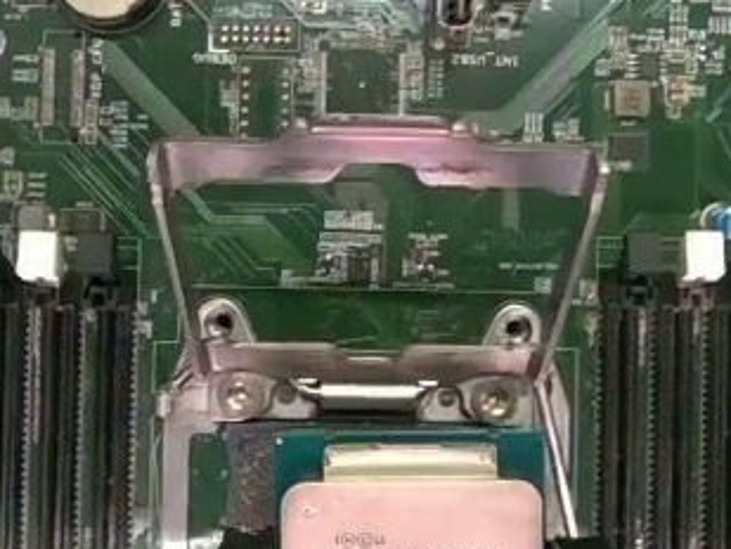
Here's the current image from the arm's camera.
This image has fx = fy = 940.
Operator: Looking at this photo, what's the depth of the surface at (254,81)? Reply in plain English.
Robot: Roughly 178 mm.
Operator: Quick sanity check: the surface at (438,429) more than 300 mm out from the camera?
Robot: Nope.
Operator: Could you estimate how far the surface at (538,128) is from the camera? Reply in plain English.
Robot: Depth: 179 mm.
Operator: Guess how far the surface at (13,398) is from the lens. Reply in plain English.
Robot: Its depth is about 177 mm.
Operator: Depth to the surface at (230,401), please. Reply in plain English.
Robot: 175 mm from the camera.
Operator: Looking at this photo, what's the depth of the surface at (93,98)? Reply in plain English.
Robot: 178 mm from the camera.
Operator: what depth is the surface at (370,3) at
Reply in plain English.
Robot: The camera is 178 mm from the surface at (370,3).
